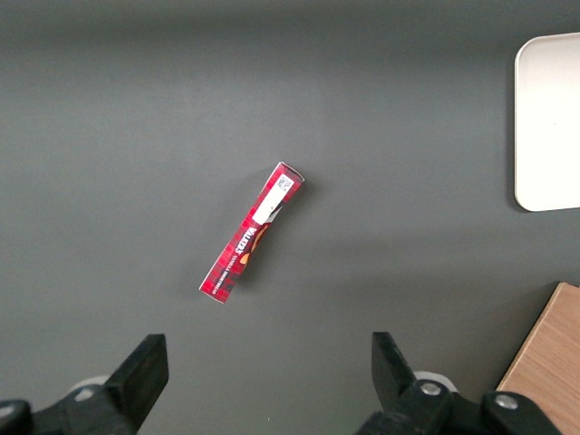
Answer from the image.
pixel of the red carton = (x=250, y=231)
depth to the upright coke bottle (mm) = Not found
